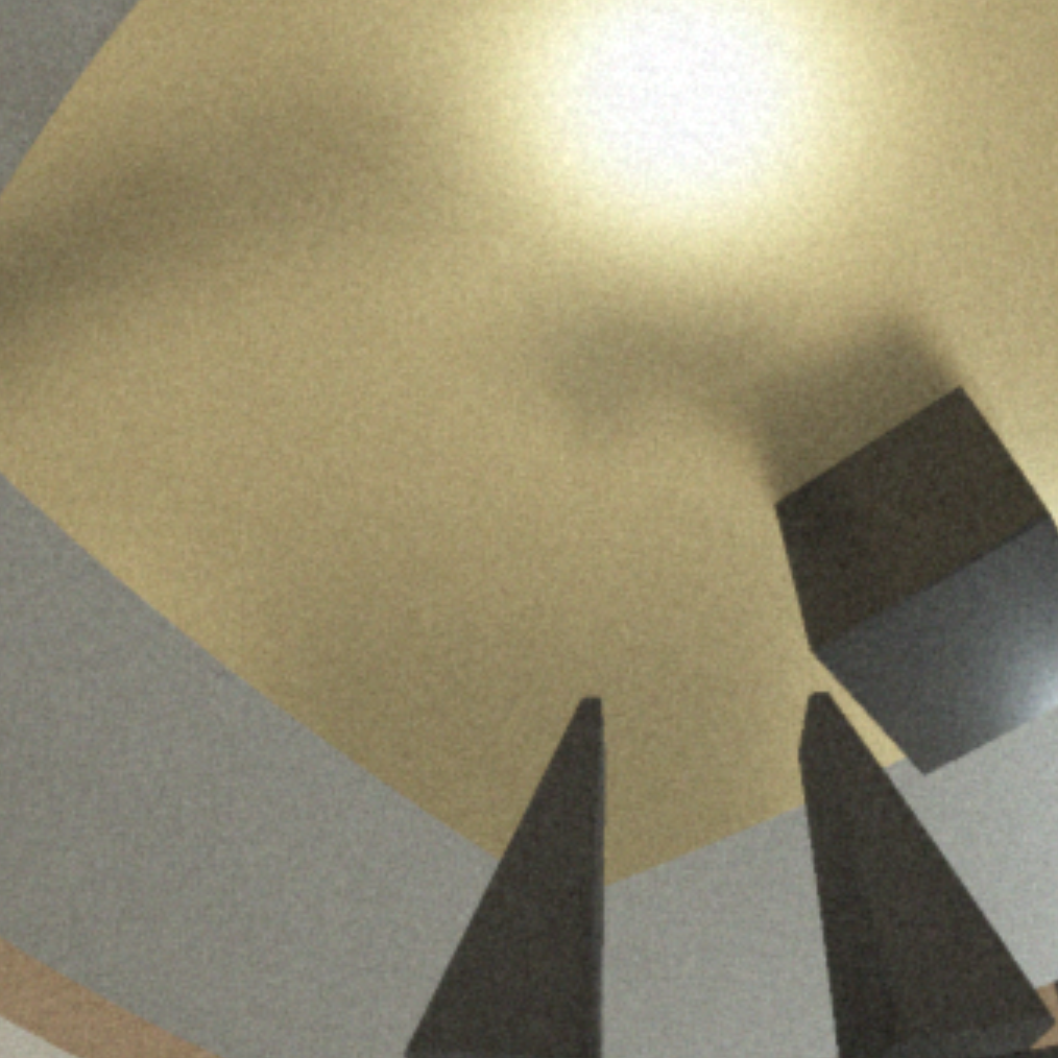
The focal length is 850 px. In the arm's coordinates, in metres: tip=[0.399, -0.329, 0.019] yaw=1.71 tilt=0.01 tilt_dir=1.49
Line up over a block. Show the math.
Block: pixel (940, 586)
Where the gripper would land: (686, 544)
Gap right in the image ~ 0.037 m
Gap up in the image ~ 0.024 m, after correcting for the viewing angle (in raw pixels, the point is below the landing spot)
Image right, in the arm's axes = (cos(yaw), sin(yaw)) = (cos(1.71), sin(1.71)) = (-0.139, 0.990)
Image up, in the arm's axes = (-sin(yaw), cos(yaw)) = (-0.990, -0.139)
Move = gap right * image right + gap up * image up = 0.037 * (-0.139, 0.990) + 0.024 * (-0.990, -0.139) = (-0.029, 0.033) m
Goal = tip + move = (0.399, -0.329) + (-0.029, 0.033) = (0.370, -0.296) m
Length of the move = sqrt((-0.029)**2 + 0.033**2) = 0.044 m
Already lined up (within 0.02 m)? 0.044 >= 0.02, so no
